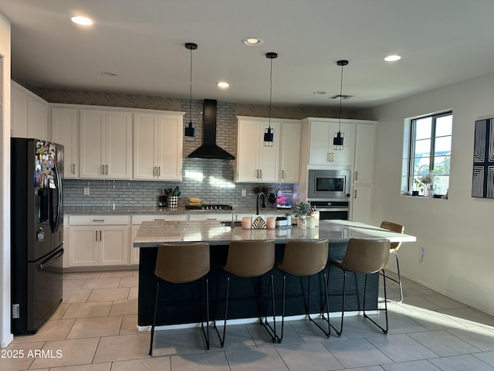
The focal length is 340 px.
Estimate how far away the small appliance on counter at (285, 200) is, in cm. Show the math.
Edge pixels: (284, 190), (284, 208)
Actual size: about 32.8 cm
Size in pixels = 208 - 190 = 18 px
Distance from the camera = focal length * actual size / size in pixels = 340 * 32.8 / 18 = 619.6 cm
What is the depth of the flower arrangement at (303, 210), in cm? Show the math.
Edge pixels: (293, 210), (314, 210)
Actual size: about 24.1 cm
Size in pixels = 314 - 293 = 21 px
Distance from the camera = focal length * actual size / size in pixels = 340 * 24.1 / 21 = 390.2 cm
